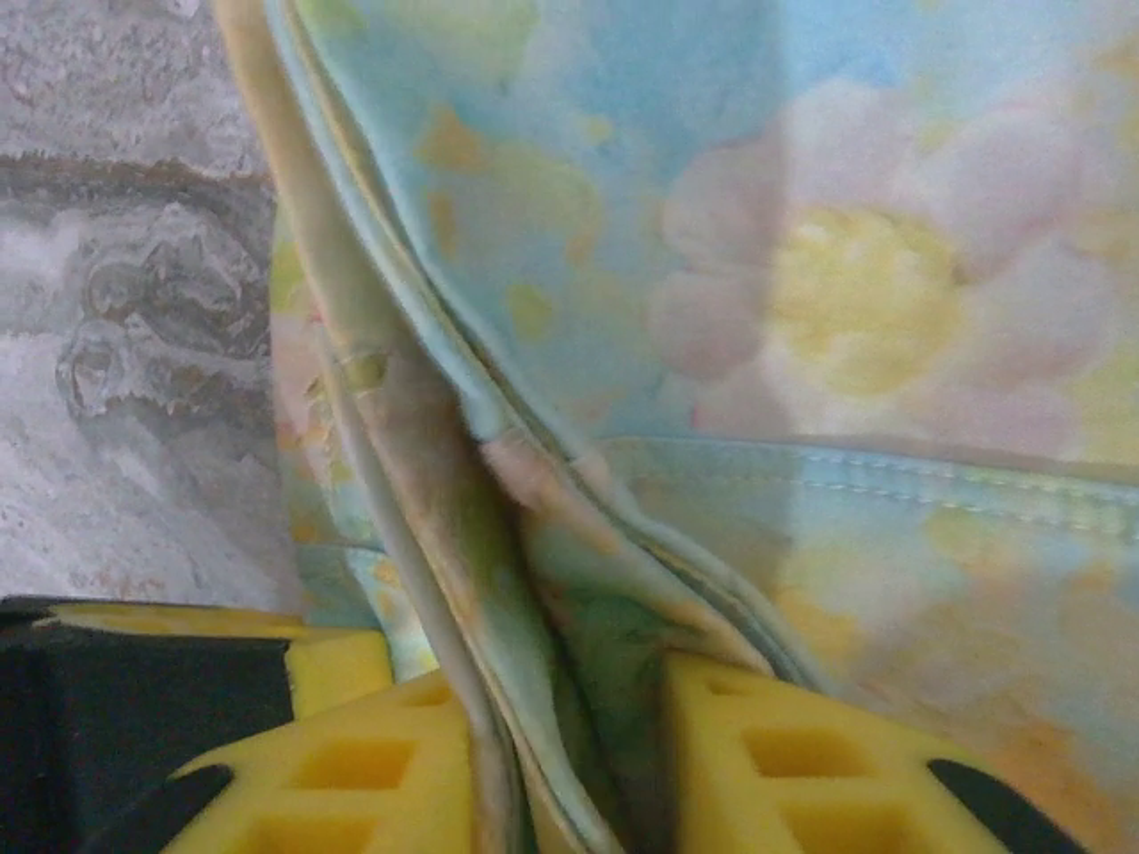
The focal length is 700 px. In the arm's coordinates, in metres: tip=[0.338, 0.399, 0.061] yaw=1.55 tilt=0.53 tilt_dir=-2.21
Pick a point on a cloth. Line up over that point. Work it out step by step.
Cloth: at (705, 328)
Going straight down, the gripper lands at: (579, 690)
Error right in the picture ≈ 0.010 m
Error up in the picture ≈ 0.048 m
Picture right, in the arm's axes = (cos(yaw), sin(yaw)) = (cos(1.55), sin(1.55)) = (0.021, 1.000)
Picture up, in the arm's axes = (-sin(yaw), cos(yaw)) = (-1.000, 0.021)
Move = error right × picture right + error up × picture up = 0.010 × (0.021, 1.000) + 0.048 × (-1.000, 0.021) = (-0.048, 0.011) m
Target = tip + move = (0.338, 0.399) + (-0.048, 0.011) = (0.290, 0.410) m
Distance to move = √((-0.048)² + 0.011²) = 0.049 m
Lined up already (within 0.02 m)? 0.049 ≥ 0.02, so no
